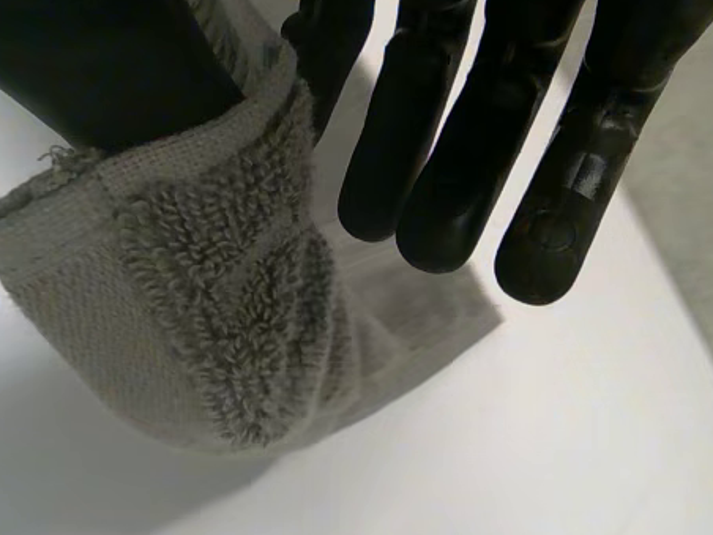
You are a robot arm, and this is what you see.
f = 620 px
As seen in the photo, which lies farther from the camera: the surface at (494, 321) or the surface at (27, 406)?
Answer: surface at (494, 321)
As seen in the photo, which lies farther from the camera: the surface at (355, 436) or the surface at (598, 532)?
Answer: surface at (598, 532)
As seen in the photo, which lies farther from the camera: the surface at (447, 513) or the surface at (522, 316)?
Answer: surface at (522, 316)
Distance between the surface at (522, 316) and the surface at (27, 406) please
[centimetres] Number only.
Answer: 38.1
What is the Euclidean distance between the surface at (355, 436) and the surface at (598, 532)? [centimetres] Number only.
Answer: 24.3
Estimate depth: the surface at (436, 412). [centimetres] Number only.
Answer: 43.9
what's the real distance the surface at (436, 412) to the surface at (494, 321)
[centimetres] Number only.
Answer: 8.7
